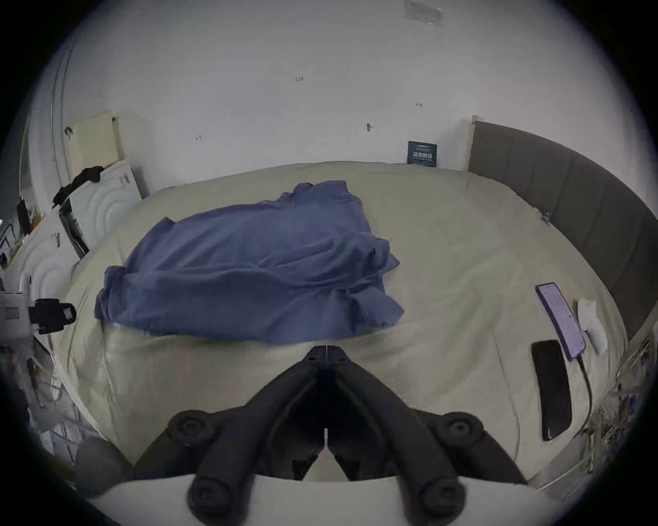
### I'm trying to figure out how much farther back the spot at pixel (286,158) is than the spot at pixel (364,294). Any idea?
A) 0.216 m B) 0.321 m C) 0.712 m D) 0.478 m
C)

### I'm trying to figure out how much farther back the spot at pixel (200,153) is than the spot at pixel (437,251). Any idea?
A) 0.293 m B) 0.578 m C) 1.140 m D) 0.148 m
B)

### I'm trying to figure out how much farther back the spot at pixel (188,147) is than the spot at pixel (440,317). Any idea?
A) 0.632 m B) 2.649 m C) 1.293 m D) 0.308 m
A)

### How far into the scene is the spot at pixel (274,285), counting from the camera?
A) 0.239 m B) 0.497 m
A)

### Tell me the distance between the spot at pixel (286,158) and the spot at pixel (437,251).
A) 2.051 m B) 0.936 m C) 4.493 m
B)

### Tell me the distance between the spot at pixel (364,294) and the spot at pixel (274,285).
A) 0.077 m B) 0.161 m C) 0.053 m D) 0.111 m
D)

